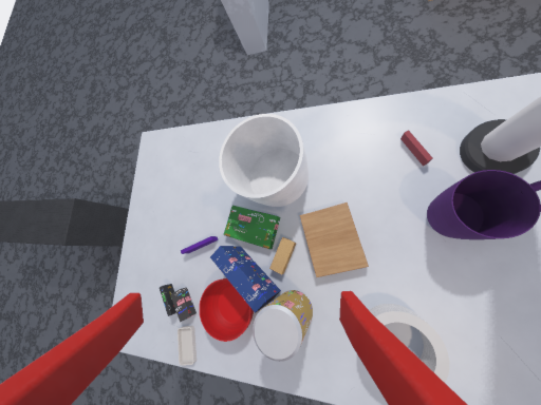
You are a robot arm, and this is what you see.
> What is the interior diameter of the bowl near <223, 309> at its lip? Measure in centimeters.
10
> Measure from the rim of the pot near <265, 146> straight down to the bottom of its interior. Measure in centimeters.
11
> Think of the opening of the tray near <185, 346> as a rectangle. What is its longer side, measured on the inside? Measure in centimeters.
6
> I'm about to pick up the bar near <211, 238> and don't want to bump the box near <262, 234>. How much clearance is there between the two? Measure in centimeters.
2
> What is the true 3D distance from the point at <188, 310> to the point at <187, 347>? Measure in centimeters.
8
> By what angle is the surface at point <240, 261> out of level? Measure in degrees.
89
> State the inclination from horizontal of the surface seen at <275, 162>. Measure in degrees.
0
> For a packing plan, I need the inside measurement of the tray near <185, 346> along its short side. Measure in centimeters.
3
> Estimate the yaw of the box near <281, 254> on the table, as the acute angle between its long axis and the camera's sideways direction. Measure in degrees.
66
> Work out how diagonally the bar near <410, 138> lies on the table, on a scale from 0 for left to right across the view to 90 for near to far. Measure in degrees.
63
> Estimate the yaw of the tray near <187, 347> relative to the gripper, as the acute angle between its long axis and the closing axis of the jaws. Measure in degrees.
80
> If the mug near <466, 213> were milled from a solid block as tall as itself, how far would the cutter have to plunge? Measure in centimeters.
9
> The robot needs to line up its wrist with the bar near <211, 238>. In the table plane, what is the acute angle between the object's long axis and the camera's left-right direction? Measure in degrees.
22
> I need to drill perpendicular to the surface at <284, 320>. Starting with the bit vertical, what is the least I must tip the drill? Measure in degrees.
1
